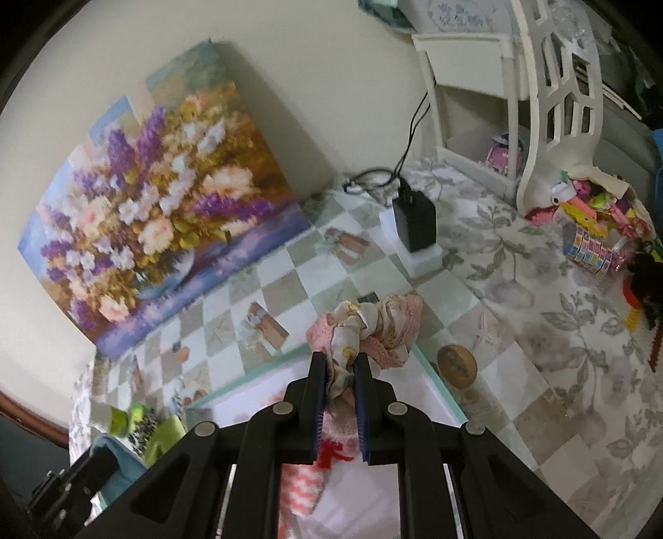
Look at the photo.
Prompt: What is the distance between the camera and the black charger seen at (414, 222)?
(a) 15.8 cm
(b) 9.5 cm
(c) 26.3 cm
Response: (c)

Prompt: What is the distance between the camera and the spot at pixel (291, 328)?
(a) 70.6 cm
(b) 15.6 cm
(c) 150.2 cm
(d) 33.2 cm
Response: (d)

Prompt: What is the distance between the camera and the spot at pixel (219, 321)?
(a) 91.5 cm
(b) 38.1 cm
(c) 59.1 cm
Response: (b)

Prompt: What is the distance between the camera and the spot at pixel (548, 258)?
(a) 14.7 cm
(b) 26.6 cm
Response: (b)

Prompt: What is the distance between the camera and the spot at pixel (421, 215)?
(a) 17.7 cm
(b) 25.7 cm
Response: (b)

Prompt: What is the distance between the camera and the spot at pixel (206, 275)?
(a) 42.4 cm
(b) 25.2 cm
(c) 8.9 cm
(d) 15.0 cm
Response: (a)

